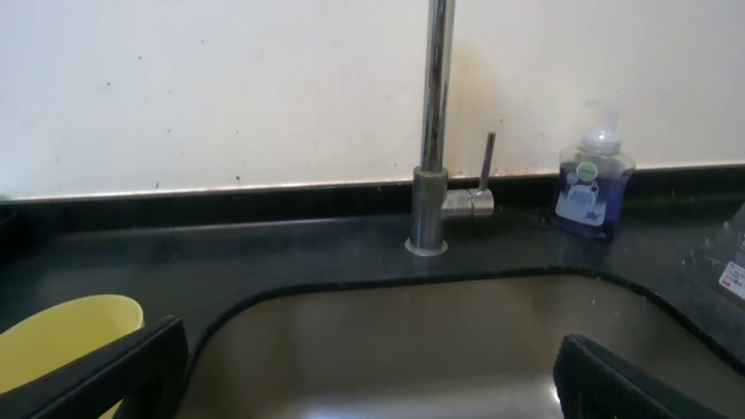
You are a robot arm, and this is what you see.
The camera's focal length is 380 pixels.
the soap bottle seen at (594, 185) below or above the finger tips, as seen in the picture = above
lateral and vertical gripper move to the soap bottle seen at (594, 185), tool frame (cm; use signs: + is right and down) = [24.0, 9.5]
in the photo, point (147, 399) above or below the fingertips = below
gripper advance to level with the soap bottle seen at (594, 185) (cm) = 31.7
